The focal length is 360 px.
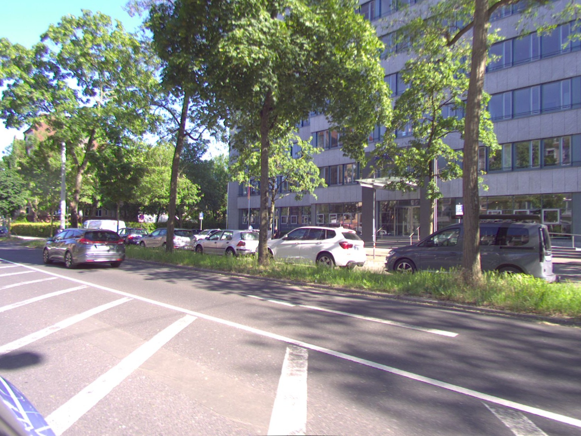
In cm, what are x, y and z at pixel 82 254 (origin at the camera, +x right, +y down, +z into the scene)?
(-677, 114, 1204)

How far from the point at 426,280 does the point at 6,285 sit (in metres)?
10.4

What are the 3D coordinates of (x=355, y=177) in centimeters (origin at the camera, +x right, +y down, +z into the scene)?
(649, -391, 3592)

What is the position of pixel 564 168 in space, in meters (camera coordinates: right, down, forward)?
(18.33, -3.20, 23.65)

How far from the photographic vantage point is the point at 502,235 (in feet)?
29.6

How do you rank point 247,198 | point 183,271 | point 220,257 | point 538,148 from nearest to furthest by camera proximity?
point 183,271
point 220,257
point 538,148
point 247,198

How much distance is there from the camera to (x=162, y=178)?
38717 millimetres

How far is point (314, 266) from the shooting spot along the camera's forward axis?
11655 mm

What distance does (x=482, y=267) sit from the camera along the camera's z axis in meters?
7.78

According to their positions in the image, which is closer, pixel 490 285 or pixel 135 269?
pixel 490 285

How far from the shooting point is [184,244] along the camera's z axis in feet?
65.5

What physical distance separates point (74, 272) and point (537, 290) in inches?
515

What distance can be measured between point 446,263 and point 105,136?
22.7 m

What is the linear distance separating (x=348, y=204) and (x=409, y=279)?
27118mm

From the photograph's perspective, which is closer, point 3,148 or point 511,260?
point 511,260

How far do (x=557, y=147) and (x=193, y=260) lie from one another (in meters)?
28.5

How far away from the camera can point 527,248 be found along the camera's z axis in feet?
28.3

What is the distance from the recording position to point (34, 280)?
393 inches

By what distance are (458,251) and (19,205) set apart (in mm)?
41456

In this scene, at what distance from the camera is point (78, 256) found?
41.3ft

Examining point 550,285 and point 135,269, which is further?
point 135,269

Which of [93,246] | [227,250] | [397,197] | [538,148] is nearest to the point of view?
[93,246]

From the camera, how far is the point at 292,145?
99.5 ft
